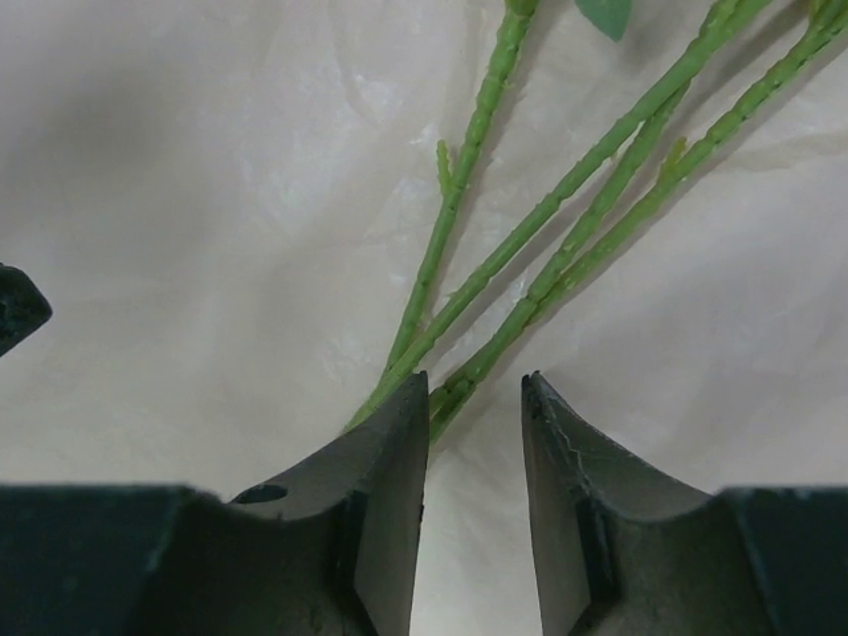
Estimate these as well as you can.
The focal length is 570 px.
> How far away from the viewer does the green stem seen at <823, 32> sit?
0.142 m.
> Given the gripper's current pointing direction, how far ahead of the fingertips is the paper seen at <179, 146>?
0.068 m.
> Would lining up on the green stem seen at <823, 32> mean heading right? Yes or no?
Yes.
> Looking at the gripper, is the paper off to its left or its right?
Left.
